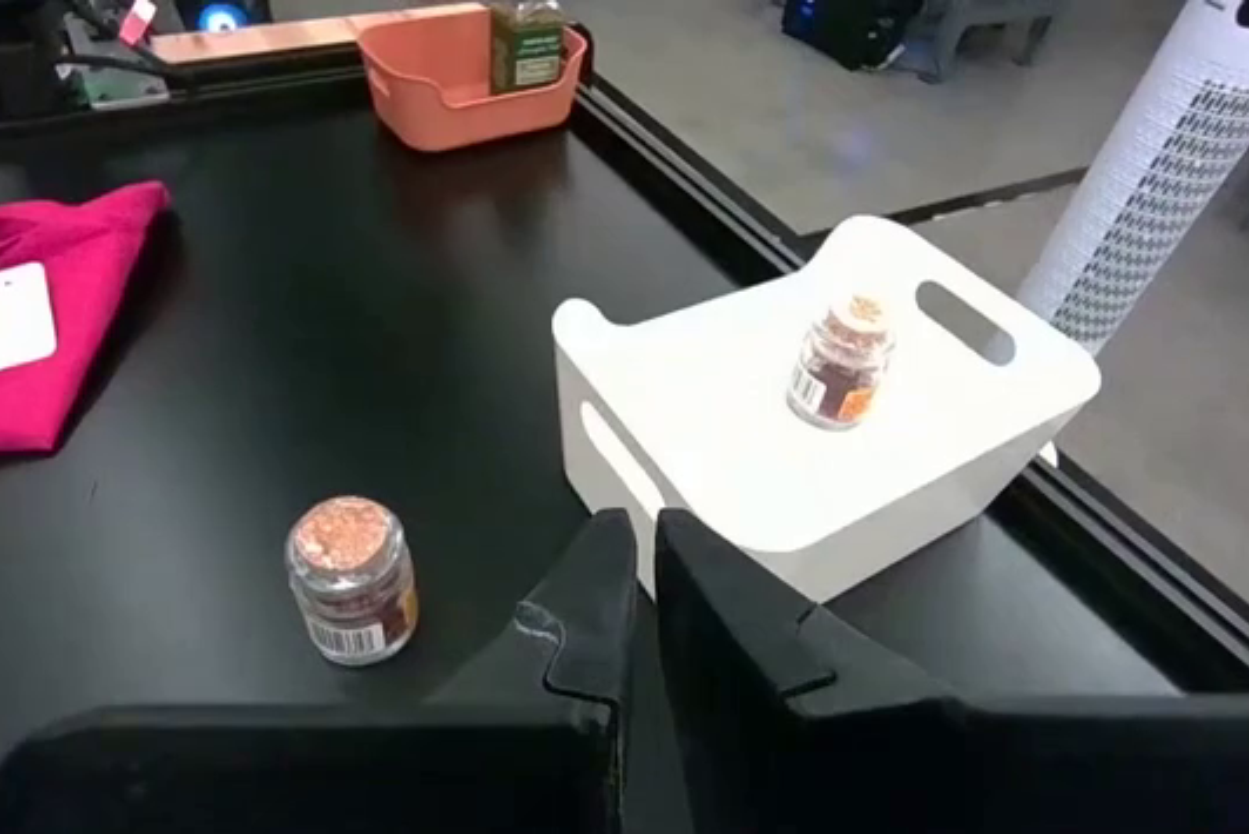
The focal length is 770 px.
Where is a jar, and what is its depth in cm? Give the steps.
Position in the image: (350, 579)
Edges: (296, 599), (409, 561)
Apparent size = √((409 - 296)² + (599 - 561)²) = 119 px
True size ≈ 3.9 cm
Distance from the camera = focal length · true size / apparent size = 770 · 3.9 / 119 = 25.2 cm
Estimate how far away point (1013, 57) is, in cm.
326.1
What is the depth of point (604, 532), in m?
0.10
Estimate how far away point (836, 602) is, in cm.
31.6
